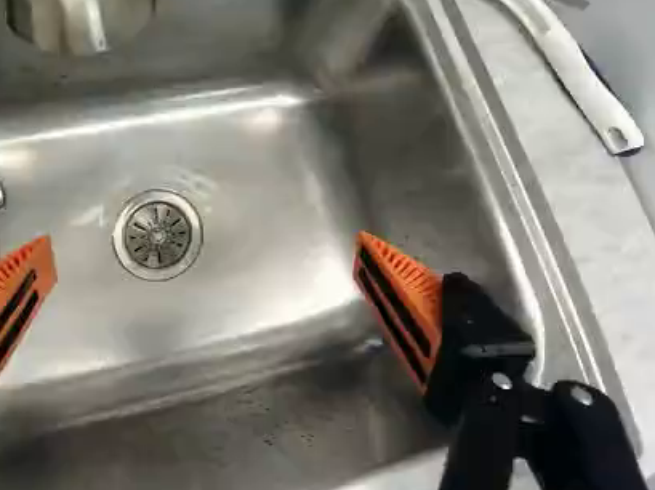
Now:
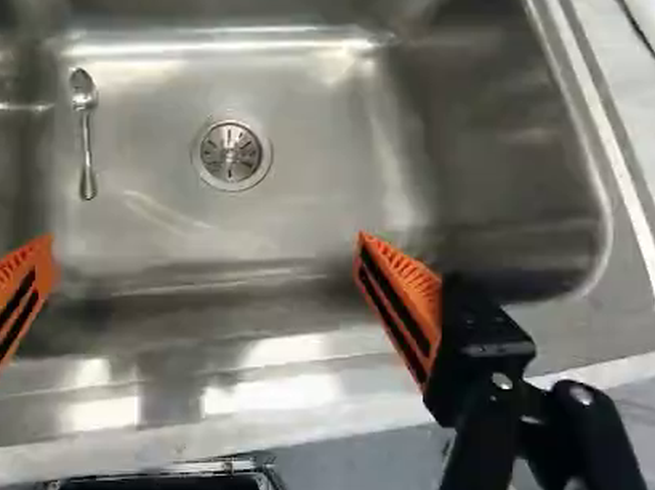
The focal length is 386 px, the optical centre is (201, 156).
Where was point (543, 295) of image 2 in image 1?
hidden
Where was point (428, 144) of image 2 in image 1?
[361, 209]
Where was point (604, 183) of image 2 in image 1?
[532, 280]
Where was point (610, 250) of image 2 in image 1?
[543, 359]
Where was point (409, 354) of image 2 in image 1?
on the gripper
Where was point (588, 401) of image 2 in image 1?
on the gripper
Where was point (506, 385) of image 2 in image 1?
on the gripper
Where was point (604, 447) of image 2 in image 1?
on the gripper
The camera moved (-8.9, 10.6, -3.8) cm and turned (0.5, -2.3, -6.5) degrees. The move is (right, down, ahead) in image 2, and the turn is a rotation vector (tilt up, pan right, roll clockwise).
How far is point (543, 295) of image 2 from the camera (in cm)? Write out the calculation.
Match in image 1: hidden, so can't triangulate
Depth ~ 30.3 cm
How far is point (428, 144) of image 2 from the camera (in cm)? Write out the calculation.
Match in image 1: (361, 209)
Lens distortion: small
With the camera's turn undone = (361, 209) rotated by (-0.5, 2.3, 6.5) degrees = (372, 232)
Parallax in y = 232 - 144 = 88 px
Pixels from centre = 232 - 156 = 76 px
Depth = (focal length * move down - pixels from centre * move ahead) / parallax = (386 * 10.6 - 76 * (-3.8)) / 88 = (4091.6 - (-288.8)) / 88 = 4380.4 / 88 = 49.8 cm
